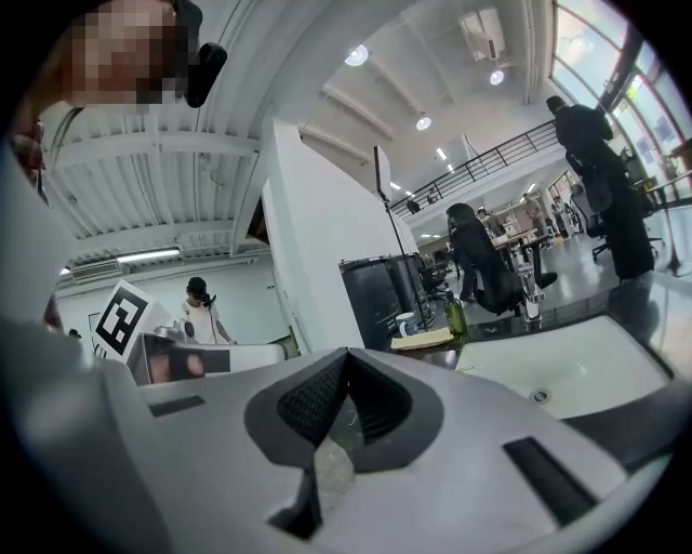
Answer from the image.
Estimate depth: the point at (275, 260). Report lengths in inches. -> approx. 69.5 inches
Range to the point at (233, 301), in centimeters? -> approx. 348.5 centimeters
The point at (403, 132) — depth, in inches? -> approx. 187.3 inches
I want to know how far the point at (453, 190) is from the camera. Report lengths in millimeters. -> approx. 4638 millimeters
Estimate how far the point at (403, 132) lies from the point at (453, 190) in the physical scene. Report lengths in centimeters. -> approx. 283.9 centimeters
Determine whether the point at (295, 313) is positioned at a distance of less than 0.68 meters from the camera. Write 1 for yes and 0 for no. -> 0
